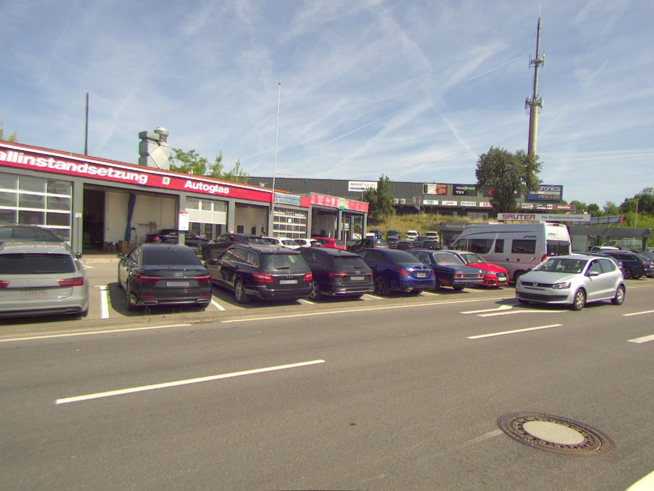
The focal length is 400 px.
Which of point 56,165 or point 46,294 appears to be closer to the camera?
point 46,294

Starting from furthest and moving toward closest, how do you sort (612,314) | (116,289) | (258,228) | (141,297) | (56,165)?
(258,228)
(56,165)
(116,289)
(612,314)
(141,297)

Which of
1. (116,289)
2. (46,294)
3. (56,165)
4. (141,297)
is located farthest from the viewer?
(56,165)

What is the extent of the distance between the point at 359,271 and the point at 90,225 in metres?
23.8

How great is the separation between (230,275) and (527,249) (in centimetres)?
1317

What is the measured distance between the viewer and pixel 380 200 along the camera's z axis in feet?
239

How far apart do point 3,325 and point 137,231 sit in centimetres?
2201

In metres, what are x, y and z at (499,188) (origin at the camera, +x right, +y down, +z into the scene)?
(27.76, -8.82, 65.51)

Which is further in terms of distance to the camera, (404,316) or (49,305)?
(404,316)

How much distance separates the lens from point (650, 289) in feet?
54.0

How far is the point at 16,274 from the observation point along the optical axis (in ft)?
23.3

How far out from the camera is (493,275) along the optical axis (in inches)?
633

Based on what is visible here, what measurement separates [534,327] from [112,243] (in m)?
24.7

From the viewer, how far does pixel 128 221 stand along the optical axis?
26.7 m

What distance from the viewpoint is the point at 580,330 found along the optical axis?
25.2 feet

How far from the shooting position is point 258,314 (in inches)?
344

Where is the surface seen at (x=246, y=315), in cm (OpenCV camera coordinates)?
(-175, 145, 865)

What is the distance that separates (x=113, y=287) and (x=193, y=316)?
4.16 metres

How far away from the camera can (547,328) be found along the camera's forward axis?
7893 mm

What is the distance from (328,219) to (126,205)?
70.5 feet

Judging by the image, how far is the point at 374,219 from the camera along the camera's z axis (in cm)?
7532

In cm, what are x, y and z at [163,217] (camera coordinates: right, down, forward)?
(-1186, -193, 2896)
